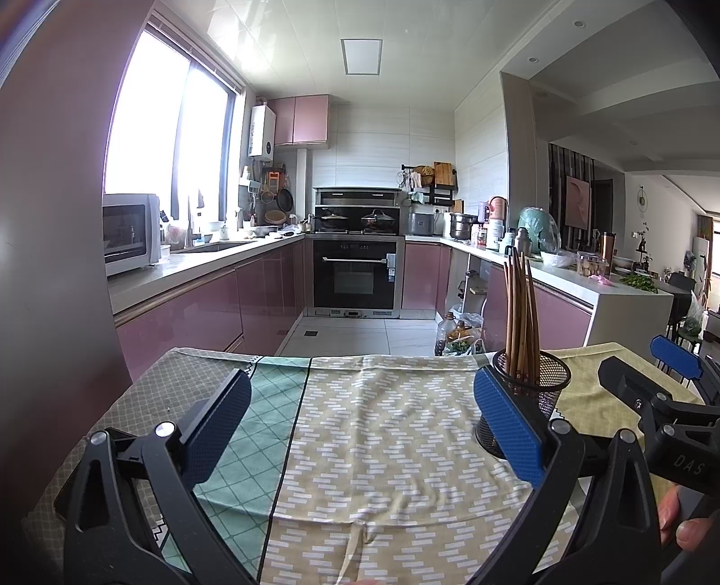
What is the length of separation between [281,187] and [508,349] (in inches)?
115.90

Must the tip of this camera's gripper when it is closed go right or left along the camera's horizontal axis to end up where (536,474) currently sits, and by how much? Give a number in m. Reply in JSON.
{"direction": "right", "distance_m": 0.051}

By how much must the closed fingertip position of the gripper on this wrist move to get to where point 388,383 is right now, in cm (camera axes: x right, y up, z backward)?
(3.8, -9.6, -25.0)

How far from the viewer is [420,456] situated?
24.7 centimetres

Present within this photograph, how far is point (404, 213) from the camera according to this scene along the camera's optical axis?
2825 millimetres

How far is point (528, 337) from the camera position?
27.0cm

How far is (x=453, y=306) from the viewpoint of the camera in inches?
86.56

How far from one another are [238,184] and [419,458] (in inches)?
97.82

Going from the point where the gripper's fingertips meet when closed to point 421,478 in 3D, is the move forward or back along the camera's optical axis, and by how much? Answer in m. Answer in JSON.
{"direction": "forward", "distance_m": 0.087}

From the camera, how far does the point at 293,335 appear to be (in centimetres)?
222.7

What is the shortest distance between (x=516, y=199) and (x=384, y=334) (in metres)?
1.516

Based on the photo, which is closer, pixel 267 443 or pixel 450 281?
pixel 267 443

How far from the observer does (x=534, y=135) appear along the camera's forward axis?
155.2 cm

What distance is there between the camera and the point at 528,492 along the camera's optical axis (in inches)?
6.97

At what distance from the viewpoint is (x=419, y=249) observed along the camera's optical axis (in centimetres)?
247.3

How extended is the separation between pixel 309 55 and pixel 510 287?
233.0cm

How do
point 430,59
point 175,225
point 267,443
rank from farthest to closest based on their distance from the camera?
point 430,59
point 175,225
point 267,443

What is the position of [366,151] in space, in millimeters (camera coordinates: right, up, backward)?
(46, 1525, -2756)

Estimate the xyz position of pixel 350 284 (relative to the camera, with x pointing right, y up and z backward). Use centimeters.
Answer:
(-11.1, 6.3, -258.3)

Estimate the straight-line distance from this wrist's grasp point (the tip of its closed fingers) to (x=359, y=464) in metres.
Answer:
0.173

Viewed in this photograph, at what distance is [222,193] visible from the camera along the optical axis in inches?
84.07

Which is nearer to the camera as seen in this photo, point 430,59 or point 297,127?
point 430,59

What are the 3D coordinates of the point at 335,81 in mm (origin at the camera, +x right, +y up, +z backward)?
(-253, 1978, -2053)

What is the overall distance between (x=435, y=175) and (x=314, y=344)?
2.144 metres

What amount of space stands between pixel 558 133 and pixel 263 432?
3.964 meters

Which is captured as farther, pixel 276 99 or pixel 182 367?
pixel 276 99

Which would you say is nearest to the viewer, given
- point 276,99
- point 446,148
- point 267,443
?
point 267,443
